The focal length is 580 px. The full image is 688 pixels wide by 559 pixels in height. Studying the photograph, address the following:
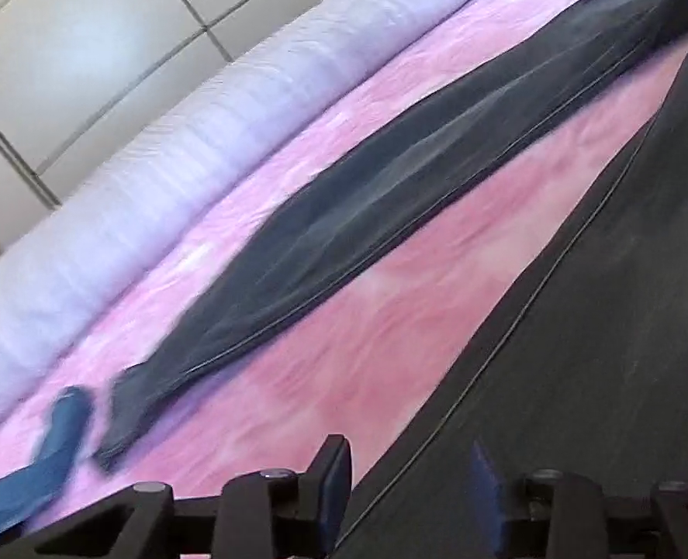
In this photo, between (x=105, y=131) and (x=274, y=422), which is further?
(x=105, y=131)

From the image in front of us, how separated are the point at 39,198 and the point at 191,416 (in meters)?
1.876

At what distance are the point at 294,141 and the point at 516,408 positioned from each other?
66.8cm

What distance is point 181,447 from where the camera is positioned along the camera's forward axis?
1.286 ft

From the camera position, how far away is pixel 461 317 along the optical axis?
309mm

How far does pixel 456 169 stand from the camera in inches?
17.22

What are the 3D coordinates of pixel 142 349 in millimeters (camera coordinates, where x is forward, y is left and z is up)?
(604, 221, -73)

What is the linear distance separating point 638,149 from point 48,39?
7.089 feet

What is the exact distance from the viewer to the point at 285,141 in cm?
83.4

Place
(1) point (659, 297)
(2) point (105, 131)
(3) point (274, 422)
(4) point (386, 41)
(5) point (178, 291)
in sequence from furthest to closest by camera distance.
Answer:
(2) point (105, 131) → (4) point (386, 41) → (5) point (178, 291) → (3) point (274, 422) → (1) point (659, 297)

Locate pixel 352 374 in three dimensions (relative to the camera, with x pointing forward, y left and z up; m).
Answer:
(0.332, -0.005, -0.055)

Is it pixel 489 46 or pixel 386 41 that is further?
pixel 386 41

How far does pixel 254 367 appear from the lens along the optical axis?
0.411m

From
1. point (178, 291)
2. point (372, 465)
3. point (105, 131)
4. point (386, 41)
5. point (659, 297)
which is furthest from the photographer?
point (105, 131)

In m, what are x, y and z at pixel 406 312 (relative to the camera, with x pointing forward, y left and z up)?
(0.346, -0.037, -0.019)

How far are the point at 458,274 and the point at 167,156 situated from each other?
596 millimetres

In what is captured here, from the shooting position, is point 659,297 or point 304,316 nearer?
point 659,297

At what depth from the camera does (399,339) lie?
329mm

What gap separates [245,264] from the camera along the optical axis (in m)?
0.528

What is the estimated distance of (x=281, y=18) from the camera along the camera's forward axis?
220.9cm

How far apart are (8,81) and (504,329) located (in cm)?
216.2

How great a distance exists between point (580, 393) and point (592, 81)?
1.004ft

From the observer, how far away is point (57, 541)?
7.9 cm
